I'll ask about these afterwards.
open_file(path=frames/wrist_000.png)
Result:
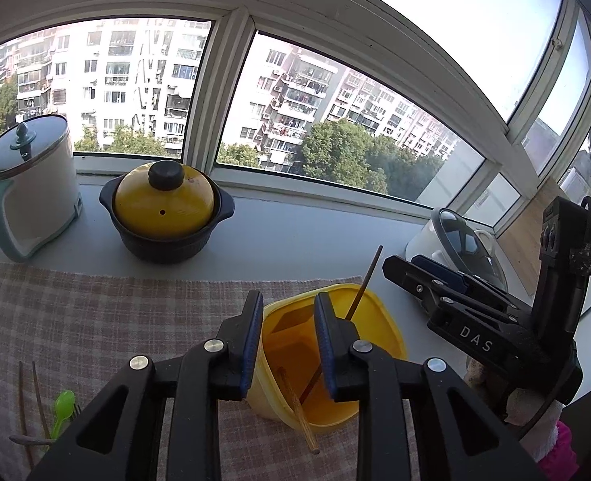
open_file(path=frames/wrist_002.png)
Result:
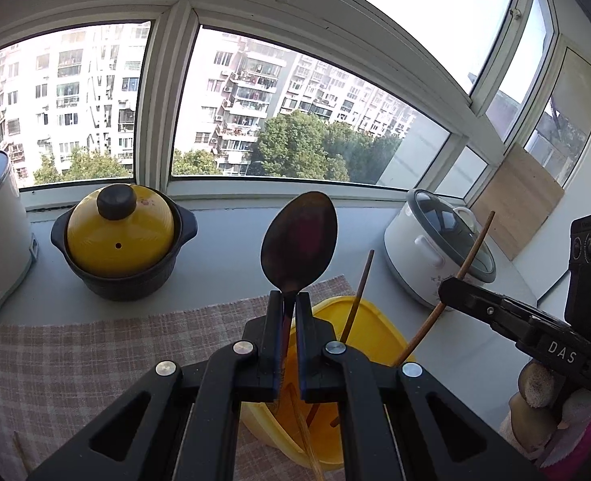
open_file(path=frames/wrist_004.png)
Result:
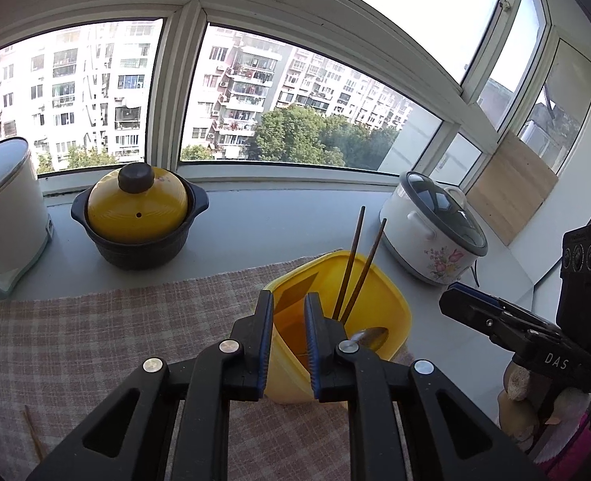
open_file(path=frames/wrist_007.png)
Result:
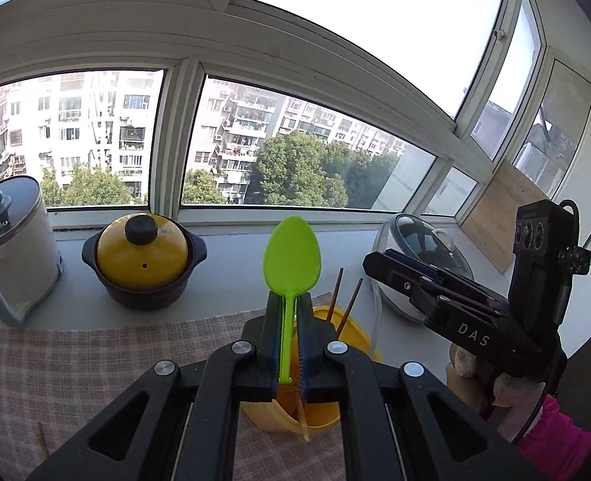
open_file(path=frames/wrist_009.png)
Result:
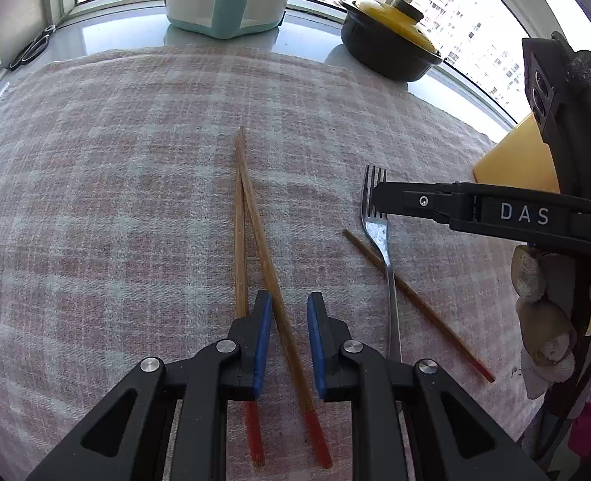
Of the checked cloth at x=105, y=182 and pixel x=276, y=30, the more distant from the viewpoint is pixel x=276, y=30.
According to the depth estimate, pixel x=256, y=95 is 0.190 meters from the camera.
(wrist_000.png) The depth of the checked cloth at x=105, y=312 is 0.240 meters.
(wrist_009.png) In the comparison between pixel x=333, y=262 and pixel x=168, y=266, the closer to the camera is pixel x=168, y=266.
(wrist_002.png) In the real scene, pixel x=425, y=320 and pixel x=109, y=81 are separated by 0.707 meters, point to point.
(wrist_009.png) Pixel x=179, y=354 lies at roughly 0.110 meters from the camera.
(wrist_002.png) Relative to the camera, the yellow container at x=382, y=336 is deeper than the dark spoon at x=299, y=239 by 0.100 meters.
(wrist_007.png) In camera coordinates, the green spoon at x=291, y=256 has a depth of 0.121 meters.
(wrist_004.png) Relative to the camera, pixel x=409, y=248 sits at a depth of 0.472 meters.
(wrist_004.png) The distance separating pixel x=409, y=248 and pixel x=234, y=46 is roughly 0.505 meters.
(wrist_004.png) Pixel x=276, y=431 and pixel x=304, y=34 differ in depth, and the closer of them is pixel x=276, y=431.
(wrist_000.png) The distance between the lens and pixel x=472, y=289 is 0.170 meters.
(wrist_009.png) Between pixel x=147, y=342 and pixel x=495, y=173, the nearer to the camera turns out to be pixel x=147, y=342.
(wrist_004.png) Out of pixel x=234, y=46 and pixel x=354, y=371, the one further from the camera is pixel x=234, y=46.
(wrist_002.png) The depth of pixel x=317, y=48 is 0.311 meters.
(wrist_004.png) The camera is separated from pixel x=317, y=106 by 0.505 meters.
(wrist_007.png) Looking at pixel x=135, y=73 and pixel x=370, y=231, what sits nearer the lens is pixel x=135, y=73.
